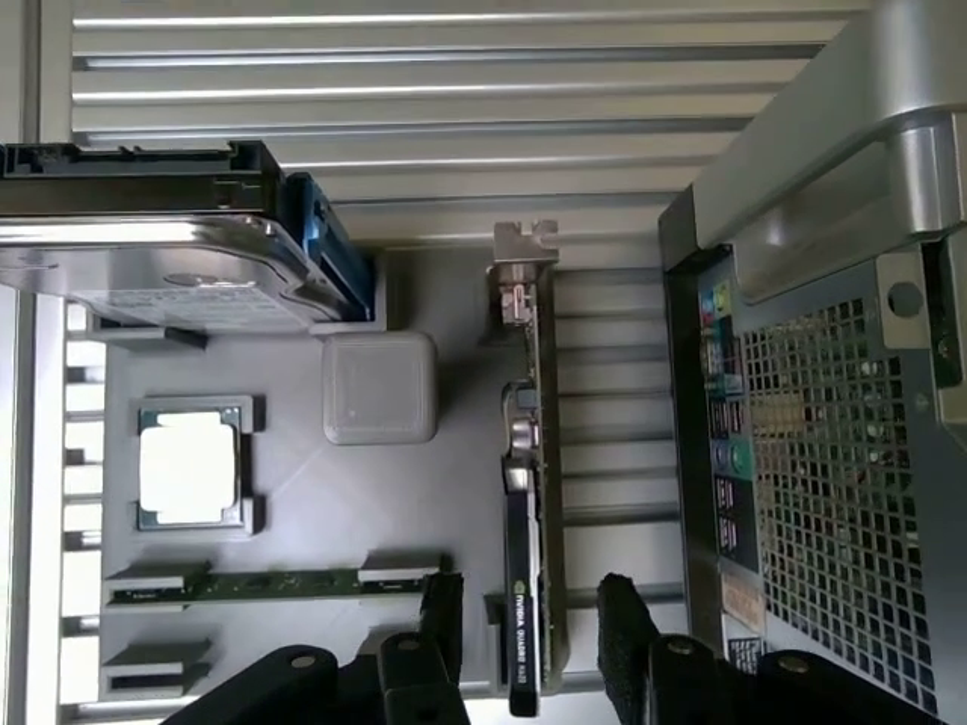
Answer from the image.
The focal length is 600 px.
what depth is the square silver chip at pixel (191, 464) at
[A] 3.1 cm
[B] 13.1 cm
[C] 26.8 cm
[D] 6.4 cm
C
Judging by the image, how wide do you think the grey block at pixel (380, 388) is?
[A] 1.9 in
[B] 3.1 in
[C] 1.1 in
C
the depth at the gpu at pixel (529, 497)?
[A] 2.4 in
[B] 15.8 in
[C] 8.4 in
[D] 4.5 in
C
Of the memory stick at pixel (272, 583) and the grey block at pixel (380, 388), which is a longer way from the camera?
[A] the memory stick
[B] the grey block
A
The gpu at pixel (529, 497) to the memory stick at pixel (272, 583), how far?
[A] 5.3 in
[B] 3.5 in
A
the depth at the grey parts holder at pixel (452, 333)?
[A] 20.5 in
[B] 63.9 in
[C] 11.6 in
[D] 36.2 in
C
